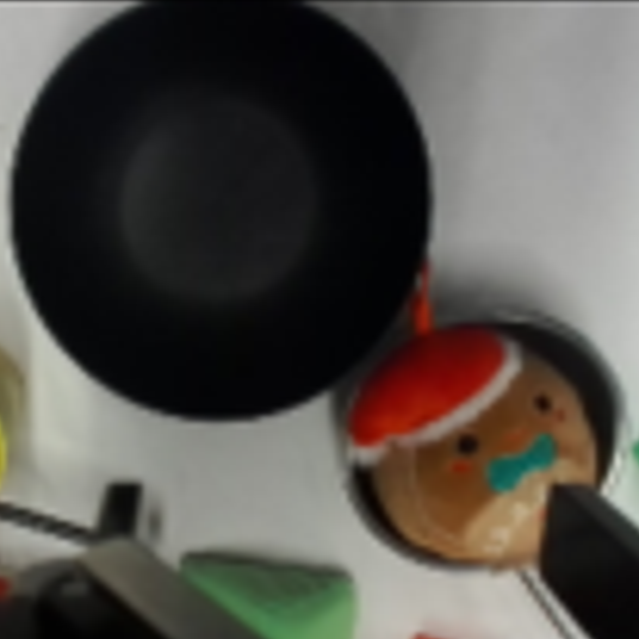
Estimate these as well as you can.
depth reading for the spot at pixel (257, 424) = 401 mm
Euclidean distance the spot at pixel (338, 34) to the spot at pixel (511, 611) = 330 mm
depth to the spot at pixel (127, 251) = 370 mm
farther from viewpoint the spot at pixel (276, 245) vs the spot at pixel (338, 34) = The spot at pixel (276, 245)
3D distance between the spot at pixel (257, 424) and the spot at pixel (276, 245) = 96 mm
